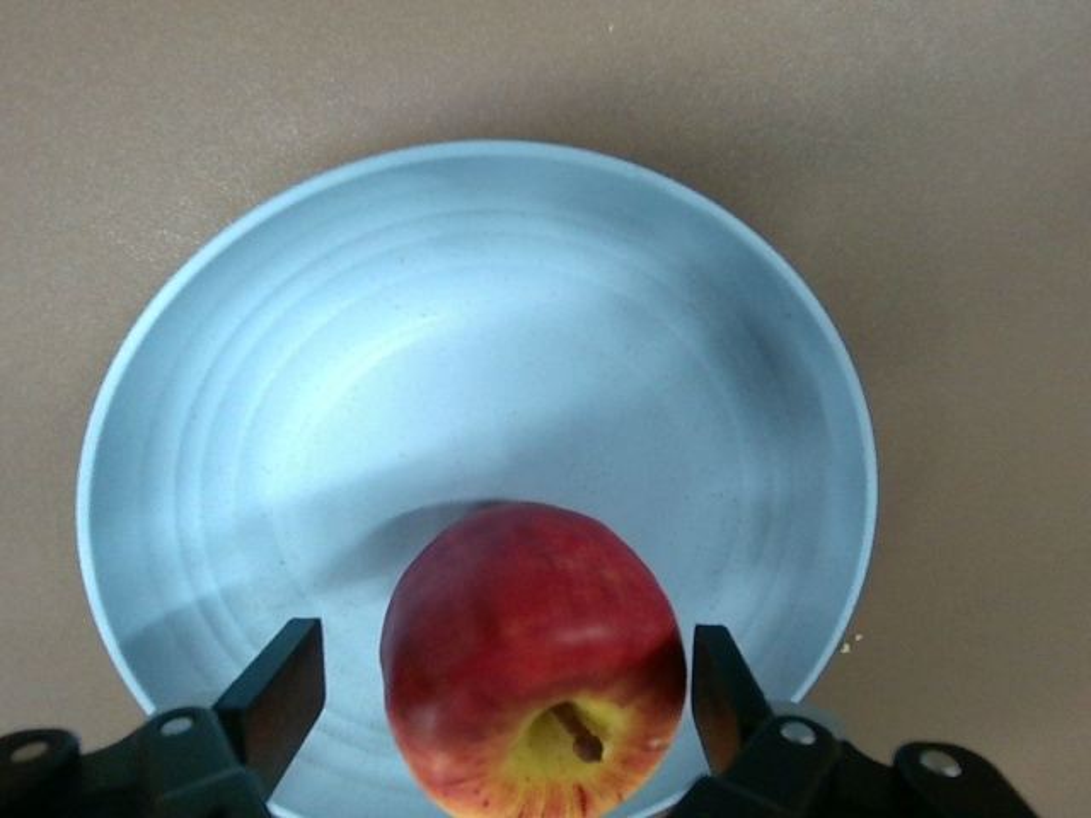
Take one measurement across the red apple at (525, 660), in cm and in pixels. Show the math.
True size ≈ 6.8 cm
Edge pixels: (380, 660), (684, 660)
Apparent size = 684 - 380 = 304 px
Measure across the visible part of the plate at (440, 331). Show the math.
True size ≈ 18.7 cm
Edge pixels: (87, 589), (841, 344)
Apparent size = √((841 - 87)² + (589 - 344)²) = 793 px
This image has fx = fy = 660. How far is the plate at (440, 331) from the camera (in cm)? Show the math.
Distance from the camera = focal length · true size / apparent size = 660 · 18.7 / 793 = 15.6 cm
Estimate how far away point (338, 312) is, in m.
0.16
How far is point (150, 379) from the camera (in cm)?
15.0
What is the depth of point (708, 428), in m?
0.18
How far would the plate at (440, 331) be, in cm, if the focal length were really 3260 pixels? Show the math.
Distance from the camera = focal length · true size / apparent size = 3260 · 18.7 / 793 = 76.9 cm
